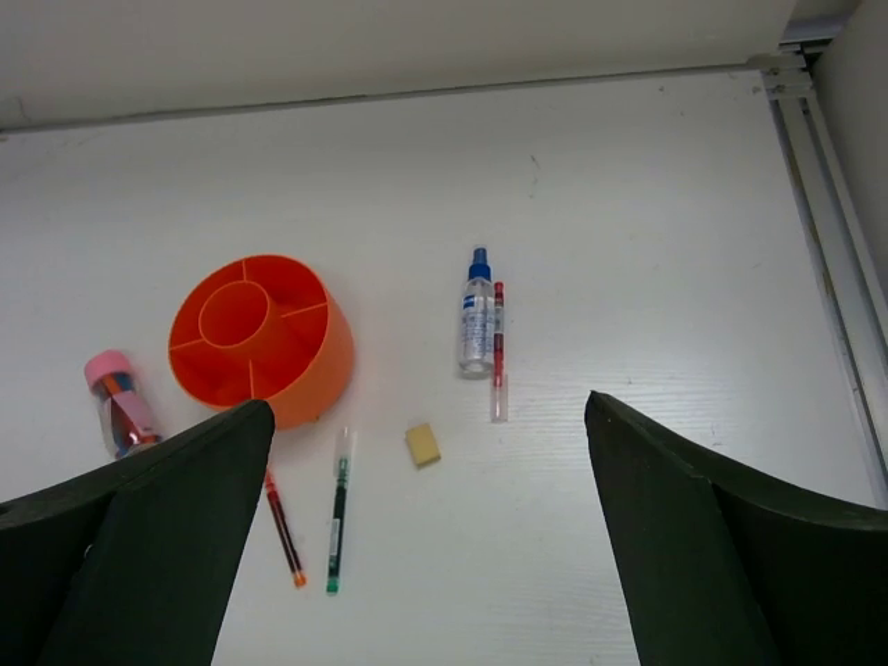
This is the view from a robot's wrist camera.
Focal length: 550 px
> left or right of the gripper, the tan eraser?
Options: right | left
left
> How far should the end effector advance along its axis to be level with the tan eraser?
Options: 0.464 m | 0.277 m | 0.165 m
0.165 m
